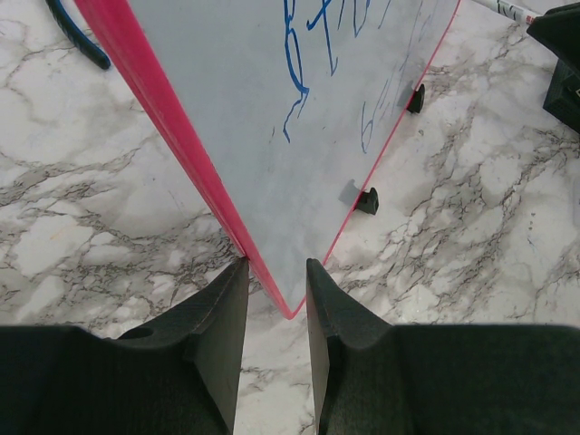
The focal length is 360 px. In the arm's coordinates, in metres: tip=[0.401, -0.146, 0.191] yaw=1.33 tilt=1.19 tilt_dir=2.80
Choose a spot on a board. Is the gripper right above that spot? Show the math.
Board: pixel (276, 99)
Going straight down, the gripper lands at: (265, 277)
Error right in the image ≈ -0.011 m (measured in the arm's xy plane; from this camera angle, the point appears right of the landing spot)
Error up in the image ≈ 0.044 m
Image right, in the arm's axes = (cos(yaw), sin(yaw)) = (cos(1.33), sin(1.33)) = (0.238, 0.971)
Image up, in the arm's axes = (-sin(yaw), cos(yaw)) = (-0.971, 0.238)
Move = error right × image right + error up × image up = -0.011 × (0.238, 0.971) + 0.044 × (-0.971, 0.238) = (-0.045, 0.000) m
Goal = tip + move = (0.401, -0.146) + (-0.045, 0.000) = (0.356, -0.146) m
Length of the move = √((-0.045)² + 0.000²) = 0.045 m
Lined up (within 0.02 m)? 0.045 ≥ 0.02, so no
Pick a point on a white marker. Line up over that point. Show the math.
White marker: pixel (522, 15)
Going straight down, the gripper lands at: (265, 277)
Error right in the image ≈ 0.211 m
Error up in the image ≈ 0.226 m
Image right, in the arm's axes = (cos(yaw), sin(yaw)) = (cos(1.33), sin(1.33)) = (0.238, 0.971)
Image up, in the arm's axes = (-sin(yaw), cos(yaw)) = (-0.971, 0.238)
Move = error right × image right + error up × image up = 0.211 × (0.238, 0.971) + 0.226 × (-0.971, 0.238) = (-0.169, 0.259) m
Goal = tip + move = (0.401, -0.146) + (-0.169, 0.259) = (0.232, 0.113) m
Length of the move = √((-0.169)² + 0.259²) = 0.309 m
Lined up already (within 0.02 m)? 0.309 ≥ 0.02, so no
